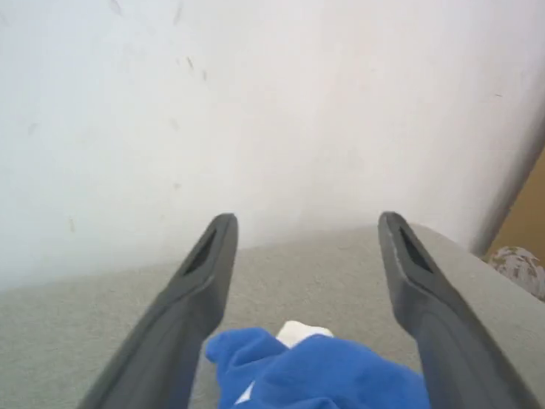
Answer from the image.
How far does the blue cloth @ column 325, row 395 lie from the point of view of this shot?

9.5 inches

how far away is the spot at column 116, row 117 from the camera in this shot

16.9 inches

What's the distance to the spot at column 450, row 112 from the camera position?

26.2 inches

